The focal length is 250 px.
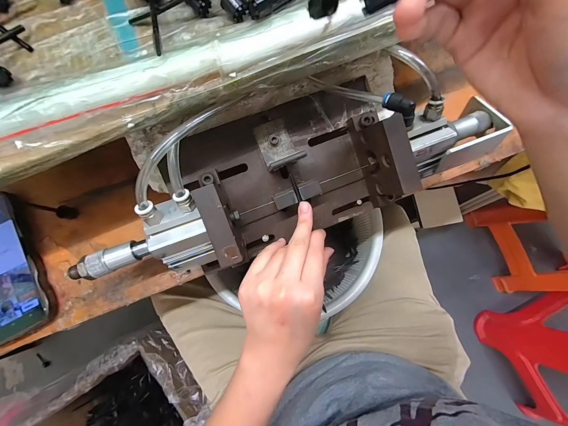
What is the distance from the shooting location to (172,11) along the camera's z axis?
0.21 meters

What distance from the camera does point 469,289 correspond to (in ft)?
3.49

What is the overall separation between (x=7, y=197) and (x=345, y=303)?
1.660ft

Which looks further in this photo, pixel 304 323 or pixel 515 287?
pixel 515 287

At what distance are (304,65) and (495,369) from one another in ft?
4.42

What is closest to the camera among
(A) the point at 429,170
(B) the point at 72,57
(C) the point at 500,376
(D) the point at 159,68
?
(D) the point at 159,68

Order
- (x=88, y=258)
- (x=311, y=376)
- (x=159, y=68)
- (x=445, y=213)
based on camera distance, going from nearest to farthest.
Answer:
(x=159, y=68) < (x=88, y=258) < (x=311, y=376) < (x=445, y=213)

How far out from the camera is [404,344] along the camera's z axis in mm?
406

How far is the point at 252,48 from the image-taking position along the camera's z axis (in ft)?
0.61

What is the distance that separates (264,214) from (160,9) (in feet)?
0.65

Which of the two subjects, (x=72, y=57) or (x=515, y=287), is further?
(x=515, y=287)

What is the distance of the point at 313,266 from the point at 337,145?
0.483 ft

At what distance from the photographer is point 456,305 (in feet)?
3.60

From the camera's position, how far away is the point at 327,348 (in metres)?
0.41

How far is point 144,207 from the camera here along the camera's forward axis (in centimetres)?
20.7

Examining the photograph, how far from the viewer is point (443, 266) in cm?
111.4

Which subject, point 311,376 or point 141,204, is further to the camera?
point 311,376

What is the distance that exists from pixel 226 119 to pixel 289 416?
0.38 meters

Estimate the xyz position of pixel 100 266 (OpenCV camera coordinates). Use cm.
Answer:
(-16.9, 4.9, 23.3)

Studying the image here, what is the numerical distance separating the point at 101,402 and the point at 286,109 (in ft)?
2.89

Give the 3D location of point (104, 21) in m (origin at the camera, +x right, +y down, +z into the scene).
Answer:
(-0.144, -0.154, 0.204)

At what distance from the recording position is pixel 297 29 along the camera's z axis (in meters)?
0.19

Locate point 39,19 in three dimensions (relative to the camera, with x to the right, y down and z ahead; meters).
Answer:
(-0.194, -0.154, 0.203)
